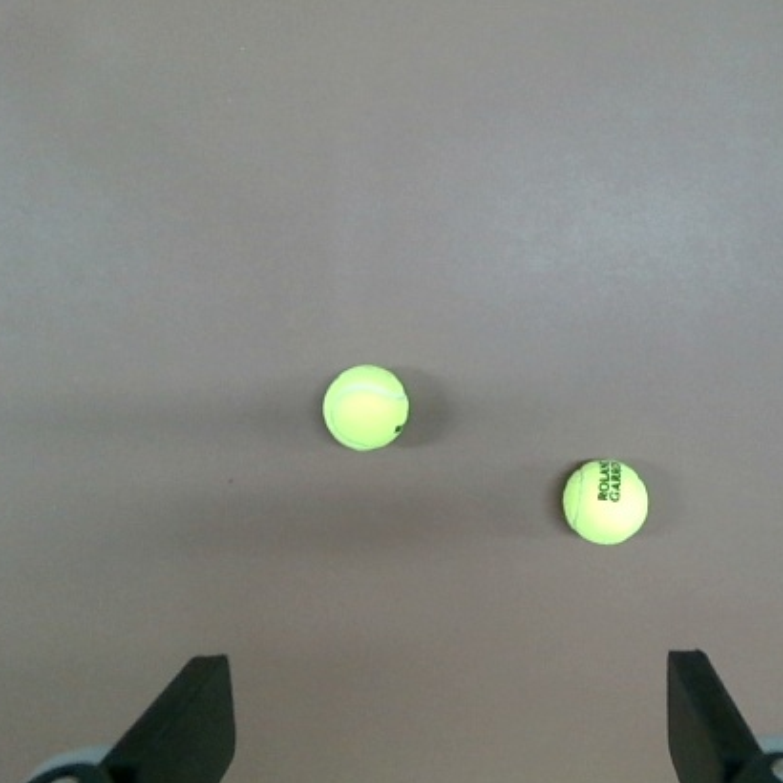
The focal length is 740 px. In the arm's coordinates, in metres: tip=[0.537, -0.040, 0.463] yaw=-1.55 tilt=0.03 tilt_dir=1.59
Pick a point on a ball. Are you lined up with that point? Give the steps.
Ball: at (606, 493)
Spot straight below the gripper: (497, 402)
Offset right in the picture ≈ 0.086 m
Offset up in the picture ≈ -0.067 m
Picture right, in the arm's axes = (cos(yaw), sin(yaw)) = (cos(-1.55), sin(-1.55)) = (0.021, -1.000)
Picture up, in the arm's axes = (-sin(yaw), cos(yaw)) = (1.000, 0.021)
Move = offset right × picture right + offset up × picture up = 0.086 × (0.021, -1.000) + (-0.067) × (1.000, 0.021) = (-0.065, -0.087) m
Goal = tip + move = (0.537, -0.040) + (-0.065, -0.087) = (0.472, -0.127) m
Distance to move = √((-0.065)² + (-0.087)²) = 0.109 m
Lined up (within 0.02 m)? 0.109 ≥ 0.02, so no
